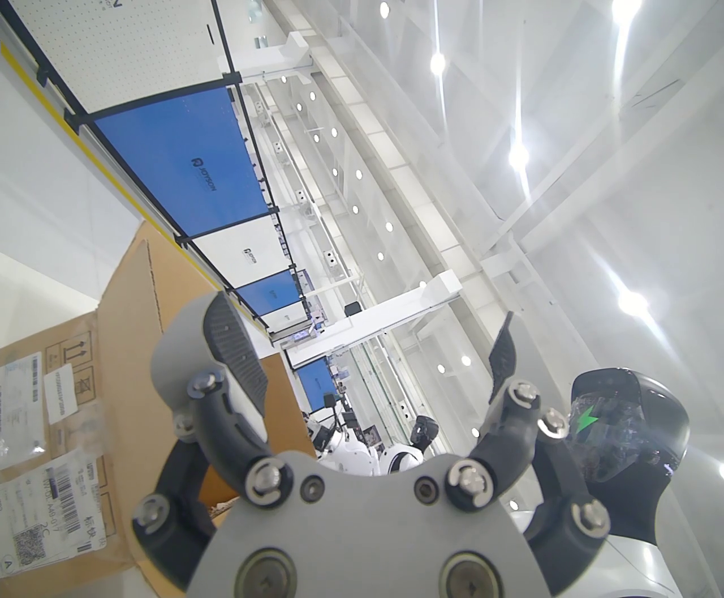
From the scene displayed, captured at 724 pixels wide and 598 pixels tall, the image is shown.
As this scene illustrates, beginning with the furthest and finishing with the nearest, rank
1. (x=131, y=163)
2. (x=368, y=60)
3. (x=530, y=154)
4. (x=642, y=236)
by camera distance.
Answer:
(x=368, y=60) > (x=530, y=154) > (x=642, y=236) > (x=131, y=163)

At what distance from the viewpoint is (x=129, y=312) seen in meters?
0.220

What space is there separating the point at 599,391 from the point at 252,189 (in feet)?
10.373

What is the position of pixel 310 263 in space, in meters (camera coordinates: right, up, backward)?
(-1.745, 1.084, -8.047)

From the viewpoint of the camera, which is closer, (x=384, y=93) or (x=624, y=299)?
(x=624, y=299)

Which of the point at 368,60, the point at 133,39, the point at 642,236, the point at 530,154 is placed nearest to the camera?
the point at 133,39

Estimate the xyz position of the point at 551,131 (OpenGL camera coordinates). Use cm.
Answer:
(282.2, 262.0, -400.4)

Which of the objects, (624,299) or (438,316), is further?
(438,316)

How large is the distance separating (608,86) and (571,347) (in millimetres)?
4028

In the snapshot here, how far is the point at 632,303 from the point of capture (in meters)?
3.869

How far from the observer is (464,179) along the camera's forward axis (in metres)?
5.522

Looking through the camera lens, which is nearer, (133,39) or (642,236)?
(133,39)

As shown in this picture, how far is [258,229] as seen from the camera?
130.86 inches

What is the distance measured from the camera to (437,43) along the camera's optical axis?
15.648ft

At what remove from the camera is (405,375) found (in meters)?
8.265

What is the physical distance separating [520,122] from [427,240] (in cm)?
300.0

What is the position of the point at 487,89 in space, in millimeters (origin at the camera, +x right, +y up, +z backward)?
(2049, 3650, -4502)

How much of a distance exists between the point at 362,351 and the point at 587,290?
5.903 meters

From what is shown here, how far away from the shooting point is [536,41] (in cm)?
361.2

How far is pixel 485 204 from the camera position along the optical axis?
5.360m

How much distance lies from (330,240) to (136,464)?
338.00 inches

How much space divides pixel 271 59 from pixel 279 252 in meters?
7.015

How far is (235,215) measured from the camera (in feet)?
9.873
